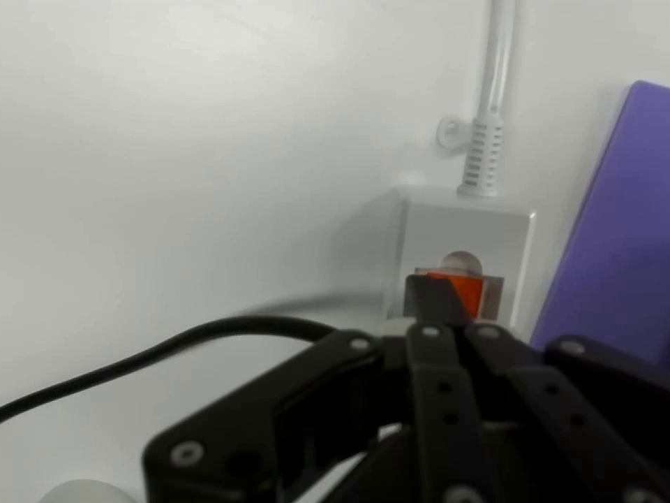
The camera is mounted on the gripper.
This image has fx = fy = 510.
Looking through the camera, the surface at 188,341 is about 243mm away.
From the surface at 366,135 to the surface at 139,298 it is 129mm.
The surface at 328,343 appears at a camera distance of 121mm.
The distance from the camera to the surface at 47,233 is 237mm.
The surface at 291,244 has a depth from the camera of 229mm.
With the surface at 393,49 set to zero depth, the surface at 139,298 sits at 35mm.
